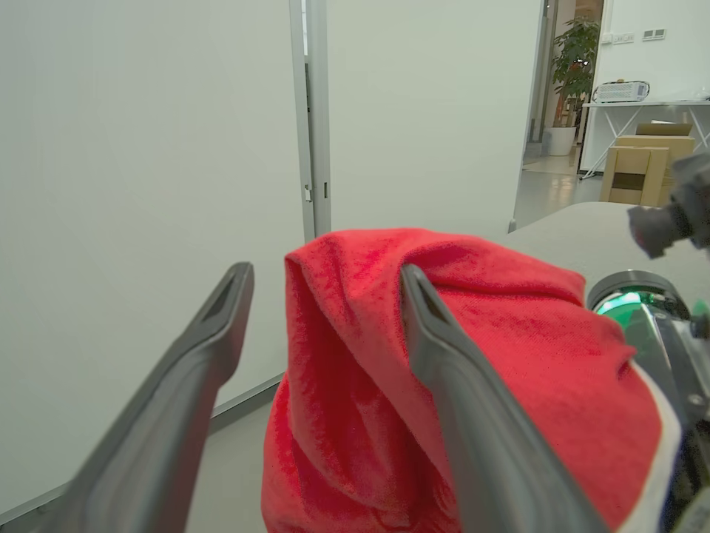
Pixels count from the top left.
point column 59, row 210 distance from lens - 17.8 in
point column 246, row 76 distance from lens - 23.3 in
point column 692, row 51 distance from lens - 120.3 in
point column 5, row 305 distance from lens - 17.1 in
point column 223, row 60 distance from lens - 21.9 in
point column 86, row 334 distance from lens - 20.4 in
